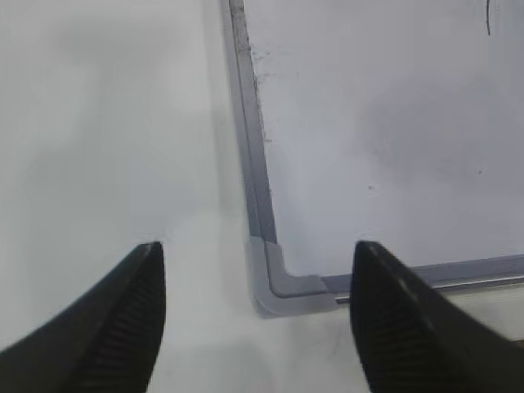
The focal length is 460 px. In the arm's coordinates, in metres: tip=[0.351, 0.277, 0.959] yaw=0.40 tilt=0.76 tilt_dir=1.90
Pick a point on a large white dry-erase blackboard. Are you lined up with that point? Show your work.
Large white dry-erase blackboard: at (388, 132)
Going straight down, the gripper lands at: (236, 313)
Offset right in the picture ≈ 0.103 m
Offset up in the picture ≈ 0.118 m
Picture right, in the arm's axes = (cos(yaw), sin(yaw)) = (cos(0.40), sin(0.40)) = (0.921, 0.389)
Picture up, in the arm's axes = (-sin(yaw), cos(yaw)) = (-0.389, 0.921)
Move = offset right × picture right + offset up × picture up = 0.103 × (0.921, 0.389) + 0.118 × (-0.389, 0.921) = (0.049, 0.149) m
Goal = tip + move = (0.351, 0.277) + (0.049, 0.149) = (0.400, 0.426) m
Length of the move = √(0.049² + 0.149²) = 0.157 m
Lined up (within 0.02 m)? 0.157 ≥ 0.02, so no
